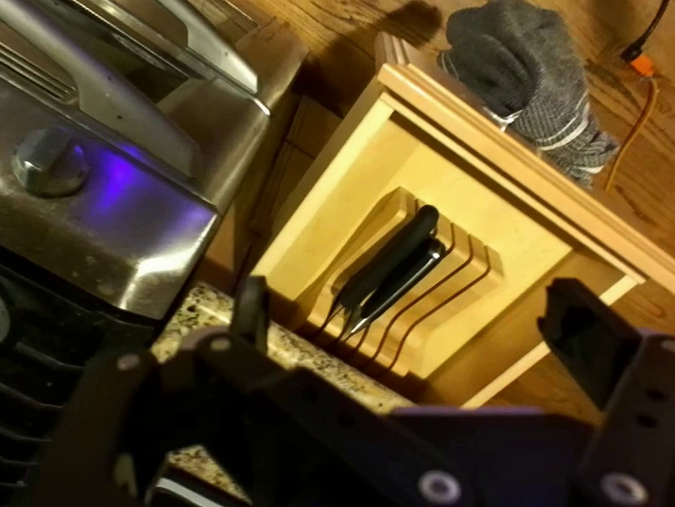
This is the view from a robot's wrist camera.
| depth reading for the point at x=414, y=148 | 49.4cm |
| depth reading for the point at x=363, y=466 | 7.3cm |
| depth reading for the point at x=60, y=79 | 39.6cm |
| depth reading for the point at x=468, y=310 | 58.9cm |
